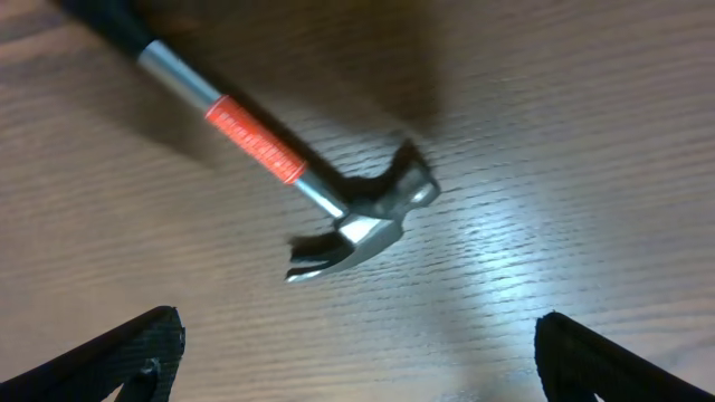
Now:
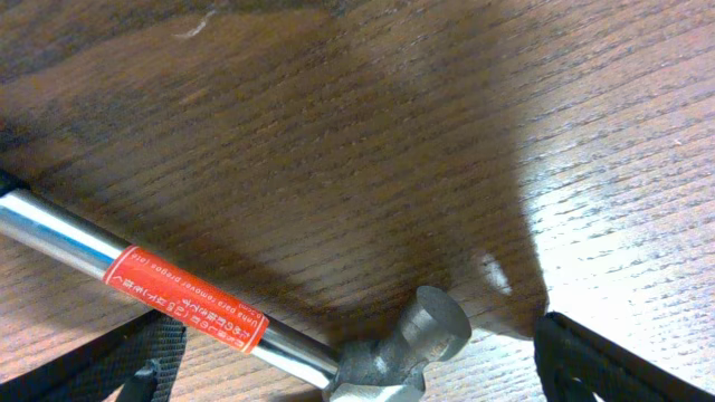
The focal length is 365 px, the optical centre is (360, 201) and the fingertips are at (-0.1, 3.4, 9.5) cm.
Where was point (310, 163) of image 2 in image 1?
[354, 60]
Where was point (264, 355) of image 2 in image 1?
[301, 187]
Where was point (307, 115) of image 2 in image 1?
[362, 24]
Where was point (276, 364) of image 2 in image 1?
[309, 193]
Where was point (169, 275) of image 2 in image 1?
[250, 117]
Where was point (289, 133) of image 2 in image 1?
[346, 35]
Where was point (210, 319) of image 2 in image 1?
[272, 152]
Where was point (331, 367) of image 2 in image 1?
[343, 206]
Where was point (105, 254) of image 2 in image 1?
[209, 95]
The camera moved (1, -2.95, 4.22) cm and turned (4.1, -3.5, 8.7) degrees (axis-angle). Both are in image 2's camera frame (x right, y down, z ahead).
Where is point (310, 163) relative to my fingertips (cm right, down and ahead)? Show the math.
In image 1: (354, 60)
Lens distortion: small
With the camera's turn undone = (354, 60) rotated by (-4.1, 3.5, -8.7) degrees = (357, 90)
Shift in y = 90 - 163 = -73 px
Pixels from centre = 90 - 201 = -111 px
Depth = (focal length · move down - pixels from centre · move ahead) / shift = (365 · (-2.95) - (-111) · 4.22) / (-73) = (-1076.75 - (-468.42)) / (-73) = -608.33 / (-73) = 8.3 cm
Right of the camera = (x - centre x) · depth / focal length = (310 - 360) · 8.3 / 365 = -1.1 cm
Down from the camera = (y - centre y) · depth / focal length = (163 - 201) · 8.3 / 365 = -0.9 cm
From the fingertips = (right, down, depth) - fingertips = (-1.1, -0.9, 8.3) - (-0.1, 3.4, 9.5) = (-1.0, -4.3, -1.2) cm
Between the fingers? no
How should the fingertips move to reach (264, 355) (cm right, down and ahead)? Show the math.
In image 1: (301, 187)
Lens distortion: small
With the camera's turn undone = (301, 187) rotated by (-4.1, 3.5, -8.7) degrees = (324, 220)
Shift in y = 220 - 355 = -135 px
Pixels from centre = 220 - 201 = 19 px
Depth = (focal length · move down - pixels from centre · move ahead) / shift = (365 · (-2.95) - 19 · 4.22) / (-135) = (-1076.75 - 80.18) / (-135) = -1156.93 / (-135) = 8.6 cm
Right of the camera = (x - centre x) · depth / focal length = (264 - 360) · 8.6 / 365 = -2.3 cm
Down from the camera = (y - centre y) · depth / focal length = (355 - 201) · 8.6 / 365 = 3.6 cm
From the fingertips = (right, down, depth) - fingertips = (-2.3, 3.6, 8.6) - (-0.1, 3.4, 9.5) = (-2.2, 0.2, -0.9) cm
Between the fingers? maybe
